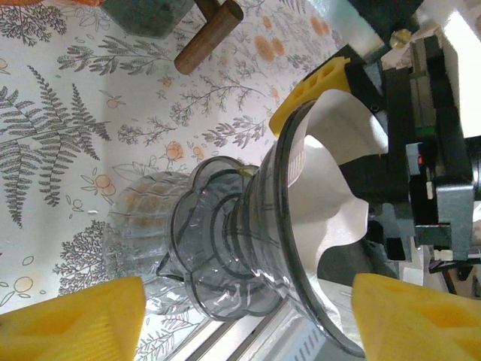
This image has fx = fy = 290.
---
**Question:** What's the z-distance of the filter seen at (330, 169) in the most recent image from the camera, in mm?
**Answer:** About 110 millimeters.

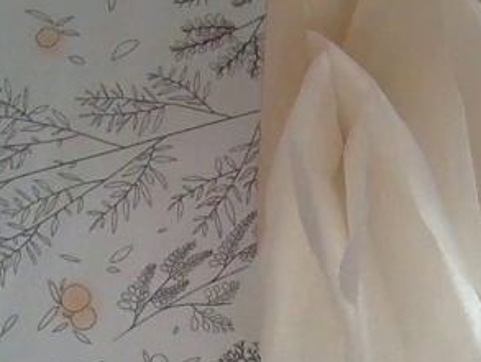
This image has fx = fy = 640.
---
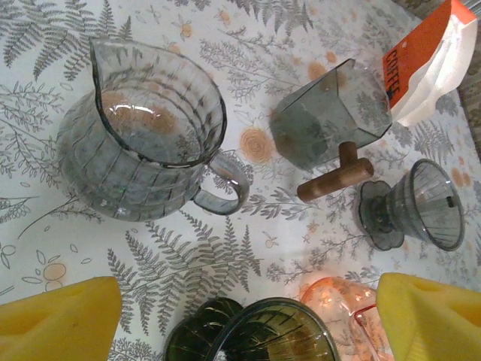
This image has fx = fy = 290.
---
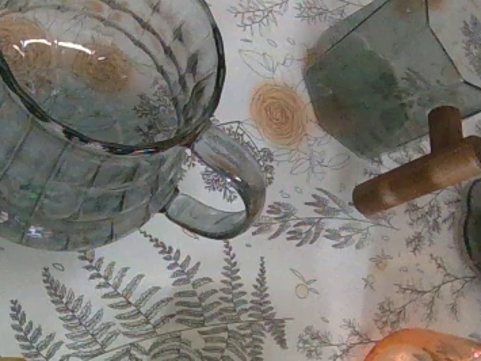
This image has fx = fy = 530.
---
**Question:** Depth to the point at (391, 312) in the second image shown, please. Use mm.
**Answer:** About 120 millimeters.

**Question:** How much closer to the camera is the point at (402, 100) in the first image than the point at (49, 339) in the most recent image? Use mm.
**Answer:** 107 millimeters.

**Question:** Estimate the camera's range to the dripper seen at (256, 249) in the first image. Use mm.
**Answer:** About 115 millimeters.

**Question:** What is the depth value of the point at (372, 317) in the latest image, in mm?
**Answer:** About 311 millimeters.

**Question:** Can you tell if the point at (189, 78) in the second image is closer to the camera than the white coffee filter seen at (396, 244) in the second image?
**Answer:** No.

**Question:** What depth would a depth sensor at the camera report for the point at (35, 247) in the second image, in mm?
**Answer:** About 228 millimeters.

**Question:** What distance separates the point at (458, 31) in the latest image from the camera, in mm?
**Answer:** About 265 millimeters.

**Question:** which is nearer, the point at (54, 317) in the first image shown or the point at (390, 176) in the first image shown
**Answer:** The point at (54, 317) in the first image shown.

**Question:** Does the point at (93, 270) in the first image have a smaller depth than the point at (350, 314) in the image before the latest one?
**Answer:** Yes.

